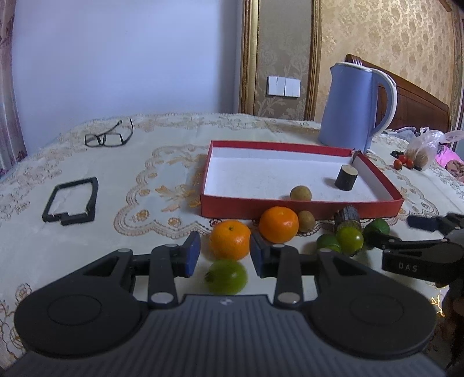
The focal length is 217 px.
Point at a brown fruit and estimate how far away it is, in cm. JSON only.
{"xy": [306, 221], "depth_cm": 23.7}
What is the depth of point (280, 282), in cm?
7.0
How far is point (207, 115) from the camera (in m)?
0.704
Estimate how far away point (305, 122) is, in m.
0.703
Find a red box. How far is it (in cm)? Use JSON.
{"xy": [302, 206], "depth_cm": 25.0}
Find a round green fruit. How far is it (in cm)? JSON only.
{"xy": [227, 277], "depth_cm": 15.7}
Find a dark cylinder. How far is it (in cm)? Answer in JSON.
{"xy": [345, 181], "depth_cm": 32.1}
